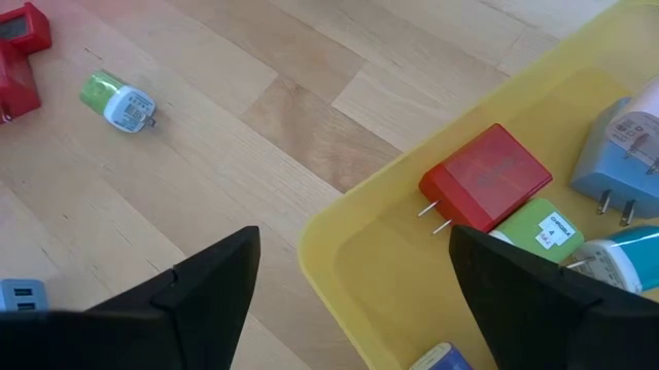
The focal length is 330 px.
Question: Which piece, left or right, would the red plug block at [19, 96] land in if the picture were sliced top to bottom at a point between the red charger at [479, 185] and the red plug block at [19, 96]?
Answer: Left.

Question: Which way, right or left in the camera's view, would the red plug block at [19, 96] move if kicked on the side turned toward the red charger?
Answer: Left.

